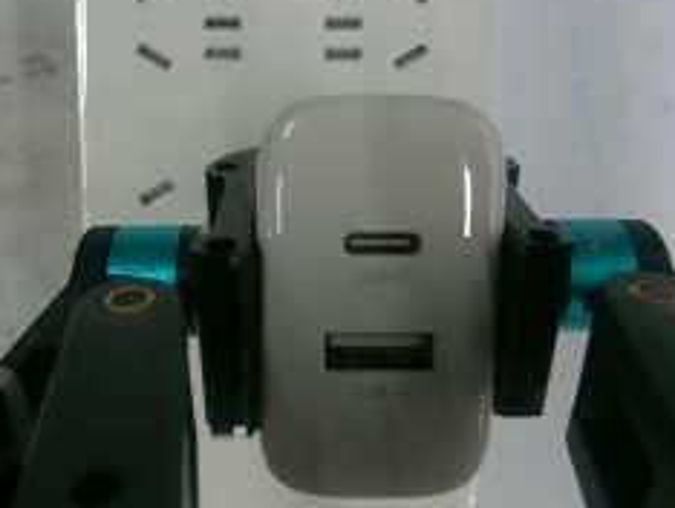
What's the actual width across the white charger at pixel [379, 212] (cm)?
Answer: The white charger at pixel [379, 212] is approximately 3.4 centimeters in width.
